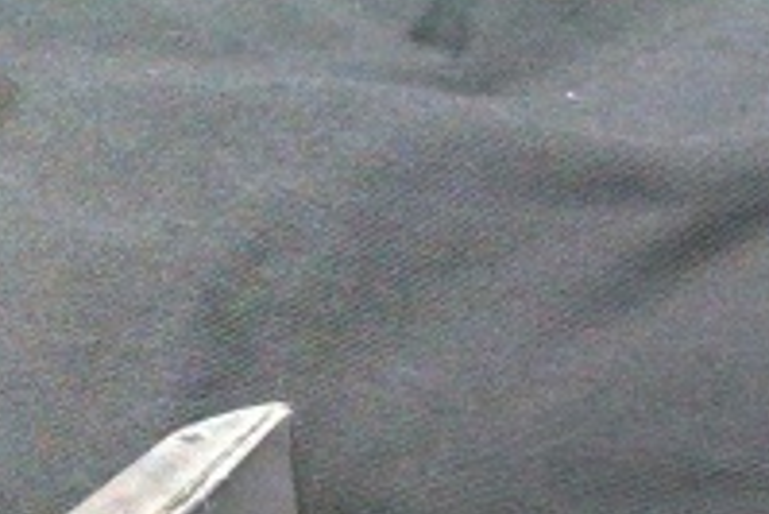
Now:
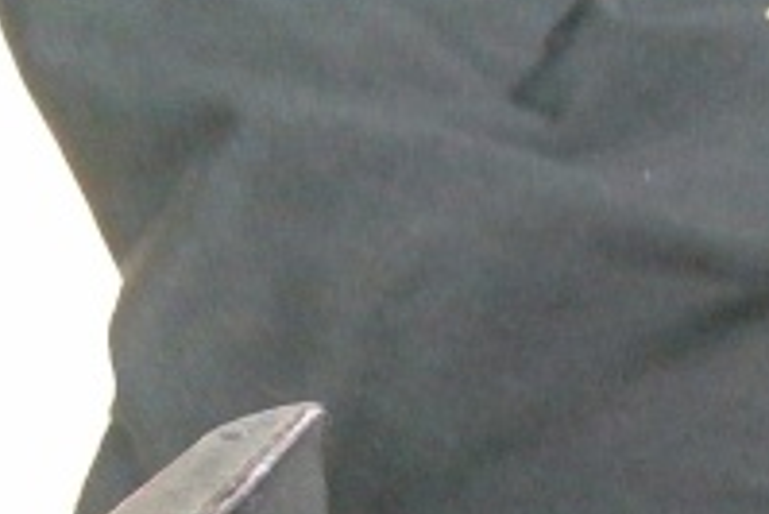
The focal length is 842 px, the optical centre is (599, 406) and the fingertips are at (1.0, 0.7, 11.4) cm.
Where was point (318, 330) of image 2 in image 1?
[128, 334]
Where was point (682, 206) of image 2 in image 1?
[607, 120]
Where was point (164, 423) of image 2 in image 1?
out of view
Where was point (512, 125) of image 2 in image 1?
[408, 66]
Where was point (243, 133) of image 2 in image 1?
[23, 114]
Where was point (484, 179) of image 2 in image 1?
[343, 123]
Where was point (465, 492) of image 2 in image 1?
[343, 513]
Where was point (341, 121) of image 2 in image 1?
[156, 83]
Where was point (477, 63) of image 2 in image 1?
[369, 5]
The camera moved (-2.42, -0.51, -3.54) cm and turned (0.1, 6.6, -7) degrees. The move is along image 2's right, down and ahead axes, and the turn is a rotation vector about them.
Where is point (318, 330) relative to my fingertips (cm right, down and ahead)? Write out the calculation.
In image 1: (128, 334)
Lens distortion: small
With the camera's turn undone = (128, 334) rotated by (-0.1, -6.6, 7) degrees = (5, 263)
Shift in x = 5 − 318 = -313 px
Pixels from centre = 5 − 599 = -594 px
Depth = (focal length × move right − pixels from centre × move ahead) ÷ shift = (842 × (-2.42) − (-594) × (-3.54)) ÷ (-313) = (-2037.64 − 2102.76) ÷ (-313) = -4140.4 ÷ (-313) = 13.2 cm
Right of the camera = (x − centre x) × depth ÷ focal length = (318 − 599) × 13.2 ÷ 842 = -4.4 cm
Down from the camera = (y − centre y) × depth ÷ focal length = (330 − 406) × 13.2 ÷ 842 = -1.2 cm
Offset = (right, down, depth) − fingertips = (-4.4, -1.2, 13.2) − (1.0, 0.7, 11.4) = (-5.4, -1.9, 1.8) cm
Would closing now pinch that exact spot? no
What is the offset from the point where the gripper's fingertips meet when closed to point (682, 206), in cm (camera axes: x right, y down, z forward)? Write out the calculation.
In image 1: (607, 120)
Lens distortion: small
With the camera's turn undone = (607, 120) rotated by (-0.1, -6.6, 7) degrees = (545, 118)
Shift in x = 545 − 682 = -137 px
Pixels from centre = 545 − 599 = -54 px
Depth = (focal length × move right − pixels from centre × move ahead) ÷ shift = (842 × (-2.42) − (-54) × (-3.54)) ÷ (-137) = (-2037.64 − 191.16) ÷ (-137) = -2228.8 ÷ (-137) = 16.3 cm
Right of the camera = (x − centre x) × depth ÷ focal length = (682 − 599) × 16.3 ÷ 842 = 1.6 cm
Down from the camera = (y − centre y) × depth ÷ focal length = (206 − 406) × 16.3 ÷ 842 = -3.9 cm
Offset = (right, down, depth) − fingertips = (1.6, -3.9, 16.3) − (1.0, 0.7, 11.4) = (0.6, -4.6, 4.9) cm
Would closing now pinch that exact spot? no
